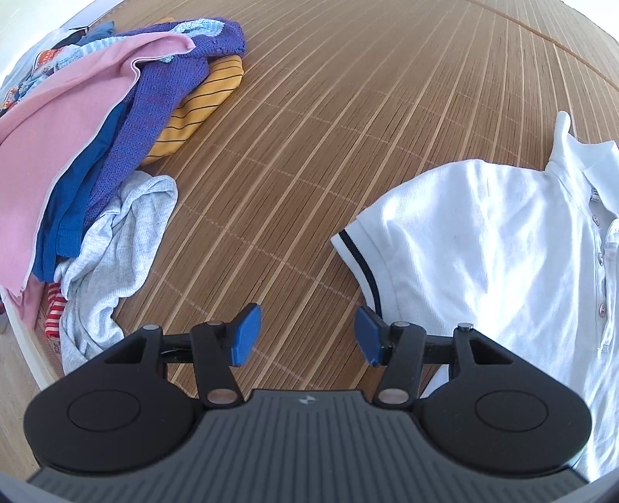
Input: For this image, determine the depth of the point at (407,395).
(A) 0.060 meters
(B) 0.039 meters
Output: (A)
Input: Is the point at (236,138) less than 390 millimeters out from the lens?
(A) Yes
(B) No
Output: (A)
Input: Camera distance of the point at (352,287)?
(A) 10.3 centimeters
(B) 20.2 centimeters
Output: (B)
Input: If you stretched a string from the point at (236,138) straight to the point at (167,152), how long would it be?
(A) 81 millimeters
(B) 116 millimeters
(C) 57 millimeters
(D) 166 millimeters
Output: (A)
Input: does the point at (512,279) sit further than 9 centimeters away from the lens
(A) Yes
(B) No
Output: (A)
